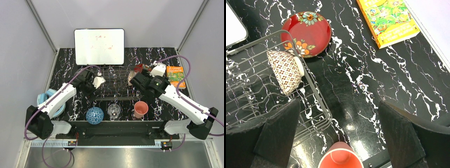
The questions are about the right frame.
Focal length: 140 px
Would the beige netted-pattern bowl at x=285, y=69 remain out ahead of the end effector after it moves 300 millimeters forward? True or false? false
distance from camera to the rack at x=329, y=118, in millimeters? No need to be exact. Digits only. 387
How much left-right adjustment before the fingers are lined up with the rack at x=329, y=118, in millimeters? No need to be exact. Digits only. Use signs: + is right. -25
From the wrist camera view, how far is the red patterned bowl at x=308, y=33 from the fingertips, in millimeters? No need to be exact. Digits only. 352
